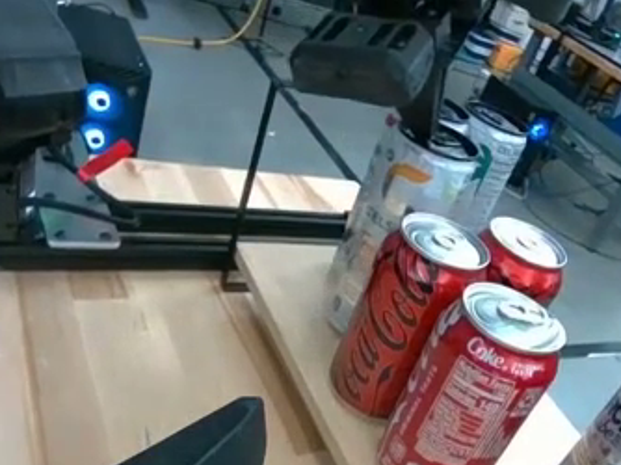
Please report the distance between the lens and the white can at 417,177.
Approx. 37.4 centimetres.
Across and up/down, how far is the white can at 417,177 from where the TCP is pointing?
Left by 0.2 centimetres; up by 0.9 centimetres.
